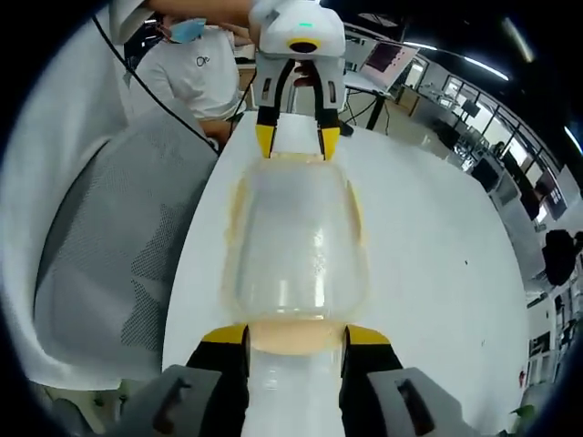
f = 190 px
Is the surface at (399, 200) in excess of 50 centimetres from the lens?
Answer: no
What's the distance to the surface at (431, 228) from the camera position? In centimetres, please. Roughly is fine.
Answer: 36
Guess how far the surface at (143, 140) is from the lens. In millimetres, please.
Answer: 205
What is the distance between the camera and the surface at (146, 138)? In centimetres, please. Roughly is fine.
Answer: 21
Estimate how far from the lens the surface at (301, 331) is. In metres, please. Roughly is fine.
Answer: 0.11
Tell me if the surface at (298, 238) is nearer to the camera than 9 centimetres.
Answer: no
